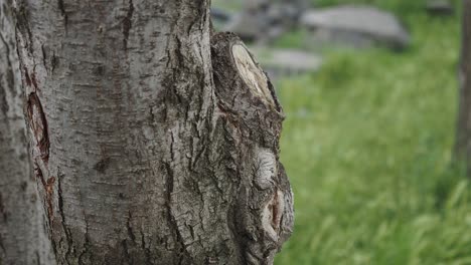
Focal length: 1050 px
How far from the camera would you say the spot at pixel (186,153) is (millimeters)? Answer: About 1580 mm.
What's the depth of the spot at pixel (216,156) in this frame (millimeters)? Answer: About 1627 mm.
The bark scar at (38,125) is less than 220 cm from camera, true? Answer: Yes.
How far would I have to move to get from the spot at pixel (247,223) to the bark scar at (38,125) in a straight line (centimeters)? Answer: About 37.1 cm.
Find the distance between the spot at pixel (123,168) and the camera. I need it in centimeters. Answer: About 153.9 cm.
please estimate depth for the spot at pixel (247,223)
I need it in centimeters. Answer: About 169.9 cm.
